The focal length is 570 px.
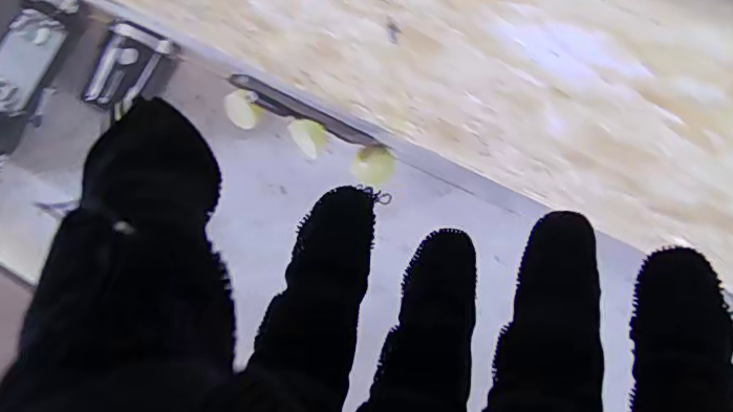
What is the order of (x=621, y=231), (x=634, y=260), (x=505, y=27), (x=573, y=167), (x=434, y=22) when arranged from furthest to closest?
(x=634, y=260)
(x=621, y=231)
(x=573, y=167)
(x=434, y=22)
(x=505, y=27)

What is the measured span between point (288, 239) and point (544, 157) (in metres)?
0.298

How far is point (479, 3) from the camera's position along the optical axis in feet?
0.790

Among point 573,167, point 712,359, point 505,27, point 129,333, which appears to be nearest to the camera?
point 129,333

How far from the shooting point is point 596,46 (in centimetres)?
22.5

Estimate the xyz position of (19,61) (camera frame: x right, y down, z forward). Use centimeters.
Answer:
(-41.5, -17.3, 67.6)

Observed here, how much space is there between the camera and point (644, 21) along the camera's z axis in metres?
0.195

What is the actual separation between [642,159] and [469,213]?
0.857ft

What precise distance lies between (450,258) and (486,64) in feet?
0.555

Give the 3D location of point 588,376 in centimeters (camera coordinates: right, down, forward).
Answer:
(4.5, 3.4, 11.6)

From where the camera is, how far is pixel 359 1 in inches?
11.93

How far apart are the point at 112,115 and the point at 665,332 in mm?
649

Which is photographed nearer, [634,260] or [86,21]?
[634,260]

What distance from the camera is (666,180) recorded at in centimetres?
31.1

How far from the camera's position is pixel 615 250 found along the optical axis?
51.8cm

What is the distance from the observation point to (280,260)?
0.591 metres

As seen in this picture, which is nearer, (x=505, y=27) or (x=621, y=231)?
(x=505, y=27)

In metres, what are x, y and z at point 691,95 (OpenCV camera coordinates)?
(0.128, -0.043, 0.223)

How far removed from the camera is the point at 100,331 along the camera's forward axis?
6.4 cm

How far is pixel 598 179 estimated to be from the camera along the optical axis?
367 millimetres

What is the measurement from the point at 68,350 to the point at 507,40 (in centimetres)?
23.7

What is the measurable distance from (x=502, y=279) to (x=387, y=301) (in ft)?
0.365

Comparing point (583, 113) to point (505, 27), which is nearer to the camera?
point (505, 27)
